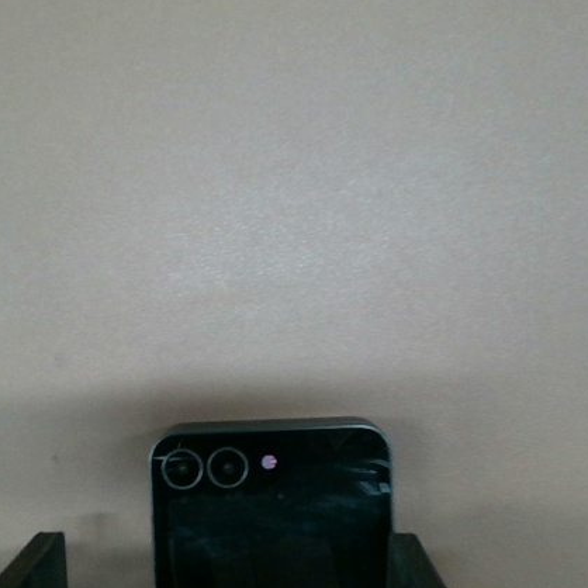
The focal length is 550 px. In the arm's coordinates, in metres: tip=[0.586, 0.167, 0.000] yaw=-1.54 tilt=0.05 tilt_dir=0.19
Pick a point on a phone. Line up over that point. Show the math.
Phone: pixel (272, 519)
Going straight down, the gripper lands at: (227, 545)
Offset right in the picture ≈ 0.013 m
Offset up in the picture ≈ 0.012 m
Picture right, in the arm's axes = (cos(yaw), sin(yaw)) = (cos(-1.54), sin(-1.54)) = (0.031, -1.000)
Picture up, in the arm's axes = (-sin(yaw), cos(yaw)) = (1.000, 0.031)
Move = offset right · picture right + offset up · picture up = 0.013 · (0.031, -1.000) + 0.012 · (1.000, 0.031) = (0.012, -0.013) m
Goal = tip + move = (0.586, 0.167) + (0.012, -0.013) = (0.598, 0.154) m
Length of the move = √(0.012² + (-0.013)²) = 0.018 m
Lined up before the move (within 0.02 m)? 0.018 < 0.02, so yes
